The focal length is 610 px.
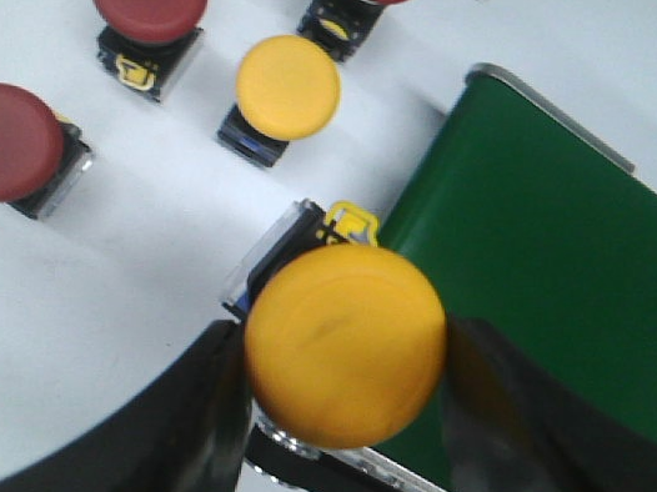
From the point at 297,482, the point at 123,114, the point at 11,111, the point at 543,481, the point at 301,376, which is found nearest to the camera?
the point at 543,481

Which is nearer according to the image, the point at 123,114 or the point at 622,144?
the point at 123,114

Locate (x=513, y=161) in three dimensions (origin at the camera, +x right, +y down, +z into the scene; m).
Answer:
(0.074, -0.034, 0.242)

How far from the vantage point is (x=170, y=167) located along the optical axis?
27.9 cm

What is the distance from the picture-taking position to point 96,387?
0.891ft

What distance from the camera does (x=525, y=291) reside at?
24.5 cm

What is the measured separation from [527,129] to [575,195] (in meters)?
0.03

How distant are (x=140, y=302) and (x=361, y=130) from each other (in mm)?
131

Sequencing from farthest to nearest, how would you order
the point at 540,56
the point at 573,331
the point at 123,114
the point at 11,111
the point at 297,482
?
the point at 540,56
the point at 123,114
the point at 573,331
the point at 297,482
the point at 11,111

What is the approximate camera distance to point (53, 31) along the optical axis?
26.7cm

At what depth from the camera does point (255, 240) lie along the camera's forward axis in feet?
0.94

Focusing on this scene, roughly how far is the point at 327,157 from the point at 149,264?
0.316 ft

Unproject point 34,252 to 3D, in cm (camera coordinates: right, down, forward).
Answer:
(-12.5, 0.3, 26.5)

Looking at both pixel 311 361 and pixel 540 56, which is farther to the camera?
pixel 540 56

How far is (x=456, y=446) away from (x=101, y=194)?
208mm

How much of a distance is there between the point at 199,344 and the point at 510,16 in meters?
0.28

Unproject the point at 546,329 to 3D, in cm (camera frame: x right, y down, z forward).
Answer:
(8.8, 3.3, 24.7)

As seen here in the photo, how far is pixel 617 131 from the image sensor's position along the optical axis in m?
0.34

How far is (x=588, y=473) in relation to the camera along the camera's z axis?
6.7 cm

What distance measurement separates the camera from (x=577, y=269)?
0.820 feet

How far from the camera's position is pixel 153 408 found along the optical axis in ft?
0.28

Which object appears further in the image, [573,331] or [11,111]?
[573,331]

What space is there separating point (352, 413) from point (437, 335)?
22mm
